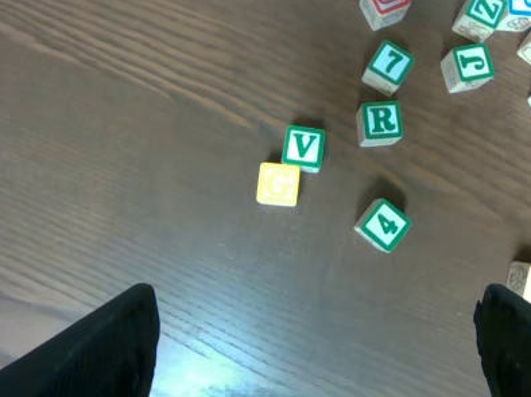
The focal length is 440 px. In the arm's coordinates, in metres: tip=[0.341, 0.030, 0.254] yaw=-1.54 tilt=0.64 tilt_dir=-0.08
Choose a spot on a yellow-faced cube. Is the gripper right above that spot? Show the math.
Yellow-faced cube: at (279, 175)
Where the gripper would land: (286, 255)
Gap right in the picture ≈ -0.007 m
Gap up in the picture ≈ 0.060 m
Picture right, in the arm's axes = (cos(yaw), sin(yaw)) = (cos(-1.54), sin(-1.54)) = (0.031, -1.000)
Picture up, in the arm's axes = (-sin(yaw), cos(yaw)) = (1.000, 0.031)
Move = gap right × picture right + gap up × picture up = -0.007 × (0.031, -1.000) + 0.060 × (1.000, 0.031) = (0.060, 0.009) m
Target = tip + move = (0.341, 0.030) + (0.060, 0.009) = (0.401, 0.039) m
Distance to move = √(0.060² + 0.009²) = 0.061 m
Lined up (within 0.02 m)? 0.061 ≥ 0.02, so no
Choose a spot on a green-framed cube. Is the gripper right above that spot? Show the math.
Green-framed cube: at (303, 139)
Where the gripper would land: (286, 255)
Gap right in the picture ≈ 0.011 m
Gap up in the picture ≈ 0.089 m
Picture right, in the arm's axes = (cos(yaw), sin(yaw)) = (cos(-1.54), sin(-1.54)) = (0.031, -1.000)
Picture up, in the arm's axes = (-sin(yaw), cos(yaw)) = (1.000, 0.031)
Move = gap right × picture right + gap up × picture up = 0.011 × (0.031, -1.000) + 0.089 × (1.000, 0.031) = (0.089, -0.008) m
Target = tip + move = (0.341, 0.030) + (0.089, -0.008) = (0.430, 0.022) m
Distance to move = √(0.089² + (-0.008)²) = 0.089 m
Lined up (within 0.02 m)? 0.089 ≥ 0.02, so no
